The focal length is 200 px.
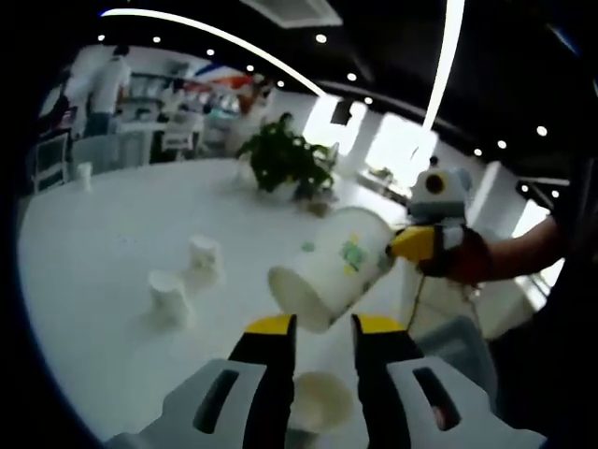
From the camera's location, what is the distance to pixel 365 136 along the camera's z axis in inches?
187.58

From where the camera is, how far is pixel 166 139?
1802 mm

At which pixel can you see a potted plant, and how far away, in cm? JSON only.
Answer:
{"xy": [280, 159], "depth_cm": 63.3}

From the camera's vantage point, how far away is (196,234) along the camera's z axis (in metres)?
0.428

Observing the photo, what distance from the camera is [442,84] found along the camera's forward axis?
1.863 metres

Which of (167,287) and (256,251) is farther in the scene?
(256,251)

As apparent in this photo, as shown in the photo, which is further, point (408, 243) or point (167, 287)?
point (167, 287)

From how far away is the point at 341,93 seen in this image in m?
4.422

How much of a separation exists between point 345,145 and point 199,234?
516.4 centimetres

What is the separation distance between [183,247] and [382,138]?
17.271ft

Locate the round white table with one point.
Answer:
(93, 234)

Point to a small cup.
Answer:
(84, 172)

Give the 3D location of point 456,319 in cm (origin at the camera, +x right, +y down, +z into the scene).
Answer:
(25.4, 16.6, 28.0)

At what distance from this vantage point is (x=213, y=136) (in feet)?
7.253

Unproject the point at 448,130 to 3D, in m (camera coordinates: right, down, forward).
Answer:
(3.209, -2.502, 3.779)

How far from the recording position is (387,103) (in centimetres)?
406.5

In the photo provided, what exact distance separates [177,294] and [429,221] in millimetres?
343

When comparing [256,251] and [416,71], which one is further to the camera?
[416,71]

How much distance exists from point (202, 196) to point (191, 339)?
524 mm

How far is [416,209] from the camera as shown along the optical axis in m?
0.235
